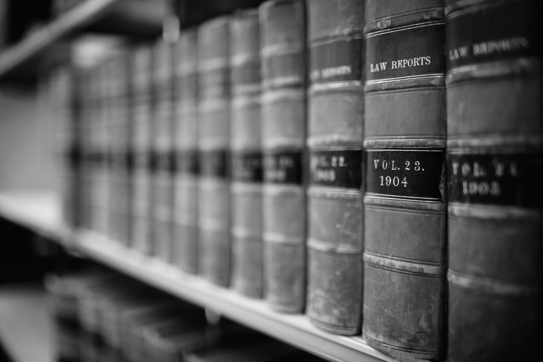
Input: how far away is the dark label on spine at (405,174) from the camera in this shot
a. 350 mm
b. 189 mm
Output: a.
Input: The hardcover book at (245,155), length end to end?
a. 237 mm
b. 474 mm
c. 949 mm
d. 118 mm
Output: a.
